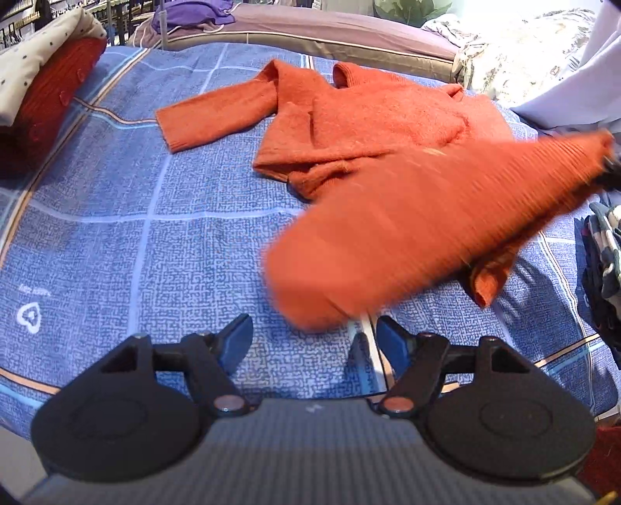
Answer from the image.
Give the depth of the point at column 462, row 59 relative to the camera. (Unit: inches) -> 35.3 in
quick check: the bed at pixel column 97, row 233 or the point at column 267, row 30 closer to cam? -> the bed at pixel column 97, row 233
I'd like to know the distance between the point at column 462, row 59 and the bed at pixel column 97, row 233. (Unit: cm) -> 133.1 cm
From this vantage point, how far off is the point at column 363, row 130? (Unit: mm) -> 292 mm
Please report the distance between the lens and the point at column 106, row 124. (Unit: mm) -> 286 mm
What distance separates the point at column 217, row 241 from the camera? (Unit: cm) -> 22.8 cm
